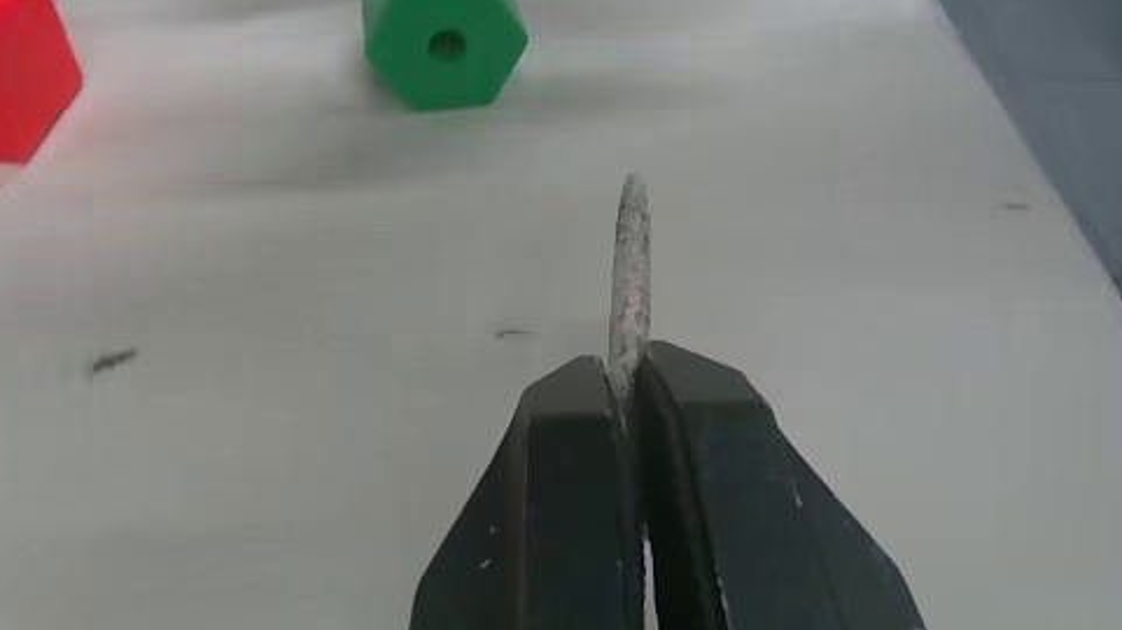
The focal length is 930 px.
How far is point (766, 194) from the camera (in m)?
0.172
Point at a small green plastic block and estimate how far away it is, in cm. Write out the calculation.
Pixel: (444, 33)
Opposite edges: (365, 17), (516, 8)
Size in the image = √((516 − 365)² + (17 − 8)²) = 151 px
True size ≈ 3.0 cm
Depth = focal length × true size / size in the image = 930 × 3.0 / 151 = 18.5 cm
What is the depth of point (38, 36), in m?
0.178
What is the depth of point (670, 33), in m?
0.210
